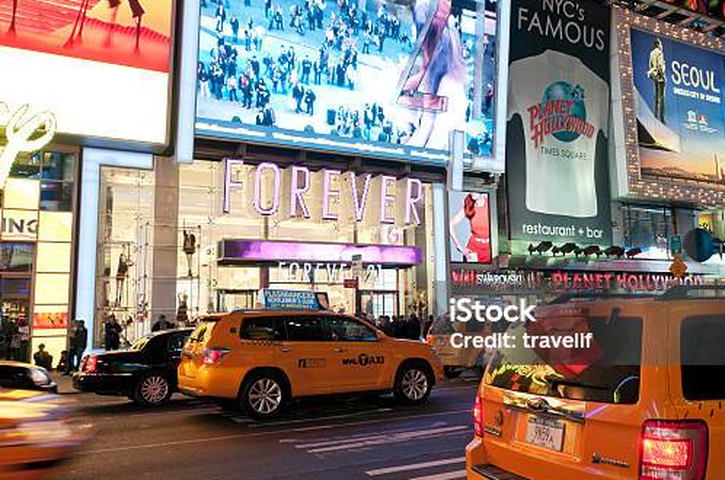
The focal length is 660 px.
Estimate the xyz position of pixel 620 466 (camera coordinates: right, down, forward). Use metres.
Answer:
(1.44, 1.26, 3.72)

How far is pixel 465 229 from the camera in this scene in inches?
1235

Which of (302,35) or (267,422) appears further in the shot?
(302,35)

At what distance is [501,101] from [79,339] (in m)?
21.0

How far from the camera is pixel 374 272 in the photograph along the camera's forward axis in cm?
2837

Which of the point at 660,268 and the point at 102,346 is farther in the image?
the point at 660,268

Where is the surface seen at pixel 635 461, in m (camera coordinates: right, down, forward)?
(1.49, 1.21, 3.65)

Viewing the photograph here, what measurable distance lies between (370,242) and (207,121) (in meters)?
9.02

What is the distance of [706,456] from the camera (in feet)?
11.7

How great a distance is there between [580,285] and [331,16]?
2034 centimetres

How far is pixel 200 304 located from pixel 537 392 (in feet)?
73.4

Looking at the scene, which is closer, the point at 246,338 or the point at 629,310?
the point at 629,310

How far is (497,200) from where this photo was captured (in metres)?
33.4

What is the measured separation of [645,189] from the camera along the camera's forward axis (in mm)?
37572

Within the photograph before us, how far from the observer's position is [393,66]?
2766 centimetres

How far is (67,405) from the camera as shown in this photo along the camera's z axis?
660 cm

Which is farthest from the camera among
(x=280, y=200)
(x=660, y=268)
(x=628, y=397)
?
(x=660, y=268)

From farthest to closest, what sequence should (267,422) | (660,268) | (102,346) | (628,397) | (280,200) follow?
(660,268), (280,200), (102,346), (267,422), (628,397)

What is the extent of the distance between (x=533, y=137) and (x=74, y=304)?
24.0m

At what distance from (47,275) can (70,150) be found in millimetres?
4241

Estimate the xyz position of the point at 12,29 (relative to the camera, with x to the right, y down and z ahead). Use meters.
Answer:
(-10.86, -6.52, 20.08)

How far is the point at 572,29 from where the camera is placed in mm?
36630

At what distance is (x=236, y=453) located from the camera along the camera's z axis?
8310 millimetres
